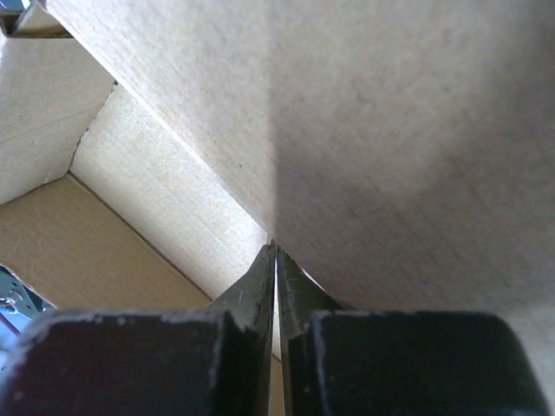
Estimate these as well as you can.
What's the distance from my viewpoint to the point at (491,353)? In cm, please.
Roughly 3.2 centimetres from the viewpoint.
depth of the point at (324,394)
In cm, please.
The point at (324,394) sits about 3.0 centimetres away.
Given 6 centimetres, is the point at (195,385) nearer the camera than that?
yes
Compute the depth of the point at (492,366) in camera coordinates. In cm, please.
I'd say 3.1 centimetres.
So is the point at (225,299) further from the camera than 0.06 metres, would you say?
yes
